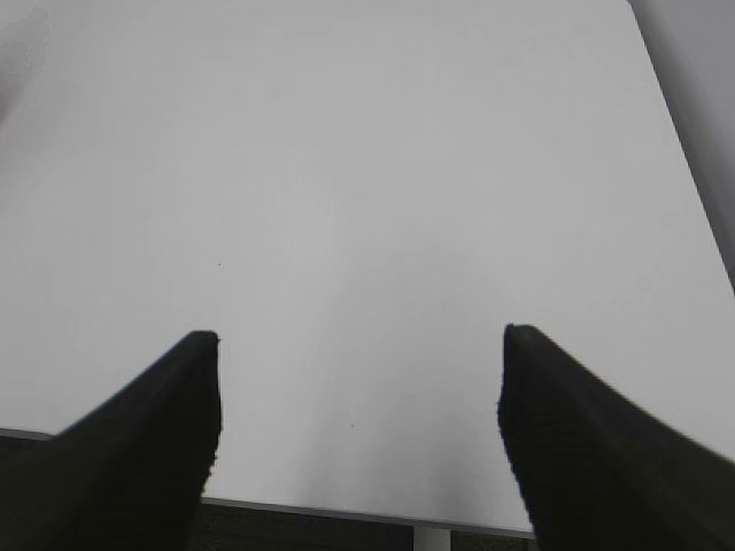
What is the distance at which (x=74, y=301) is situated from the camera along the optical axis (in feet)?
1.216

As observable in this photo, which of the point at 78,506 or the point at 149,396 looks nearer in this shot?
the point at 78,506

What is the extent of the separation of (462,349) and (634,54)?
1.331 feet

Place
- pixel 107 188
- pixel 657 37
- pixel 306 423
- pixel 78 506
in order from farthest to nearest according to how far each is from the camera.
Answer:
1. pixel 657 37
2. pixel 107 188
3. pixel 306 423
4. pixel 78 506

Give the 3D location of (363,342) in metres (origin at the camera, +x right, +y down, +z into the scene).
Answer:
(-0.004, 0.058, 0.369)

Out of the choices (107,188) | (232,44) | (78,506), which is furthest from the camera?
(232,44)

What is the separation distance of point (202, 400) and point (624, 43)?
2.066ft

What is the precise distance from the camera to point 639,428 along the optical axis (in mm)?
80

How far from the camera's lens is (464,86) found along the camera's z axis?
53.6 cm

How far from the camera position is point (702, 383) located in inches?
14.60

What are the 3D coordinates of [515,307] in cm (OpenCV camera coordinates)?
(10.1, 3.7, 39.4)

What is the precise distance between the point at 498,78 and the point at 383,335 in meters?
0.306

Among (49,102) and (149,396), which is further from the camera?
(49,102)

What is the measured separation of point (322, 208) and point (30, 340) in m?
0.211

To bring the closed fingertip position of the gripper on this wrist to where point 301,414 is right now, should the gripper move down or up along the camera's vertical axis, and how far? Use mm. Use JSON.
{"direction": "down", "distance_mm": 71}

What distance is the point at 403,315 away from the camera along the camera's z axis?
38.4 centimetres

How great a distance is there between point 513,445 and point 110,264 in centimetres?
34.7

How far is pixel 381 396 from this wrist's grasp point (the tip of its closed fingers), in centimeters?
23.7

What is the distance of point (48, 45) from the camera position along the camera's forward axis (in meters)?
0.525

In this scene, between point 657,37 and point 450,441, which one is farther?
point 657,37

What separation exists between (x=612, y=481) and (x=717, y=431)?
1.130 ft

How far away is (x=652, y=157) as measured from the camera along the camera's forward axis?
49.6 cm

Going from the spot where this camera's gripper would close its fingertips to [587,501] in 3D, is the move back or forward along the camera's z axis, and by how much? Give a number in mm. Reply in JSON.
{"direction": "back", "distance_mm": 40}

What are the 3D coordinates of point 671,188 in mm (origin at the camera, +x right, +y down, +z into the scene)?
(252, -55, 475)

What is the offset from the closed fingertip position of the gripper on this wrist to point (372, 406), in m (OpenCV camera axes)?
(0.003, 0.068, 0.224)

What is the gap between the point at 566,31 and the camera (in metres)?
0.605

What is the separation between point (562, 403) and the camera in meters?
0.090
